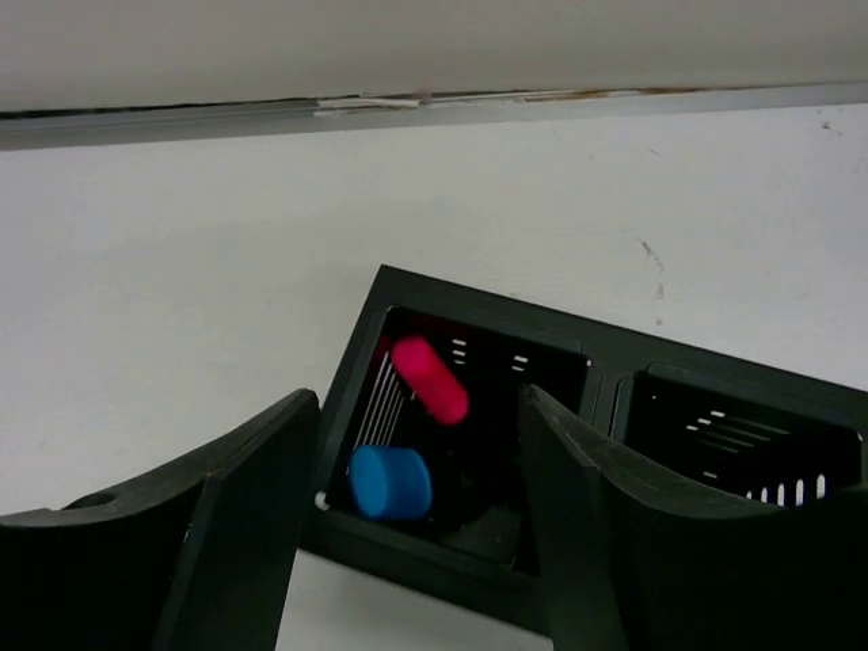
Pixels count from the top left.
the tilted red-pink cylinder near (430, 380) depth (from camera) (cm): 21
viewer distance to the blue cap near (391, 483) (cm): 18
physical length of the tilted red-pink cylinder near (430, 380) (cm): 4
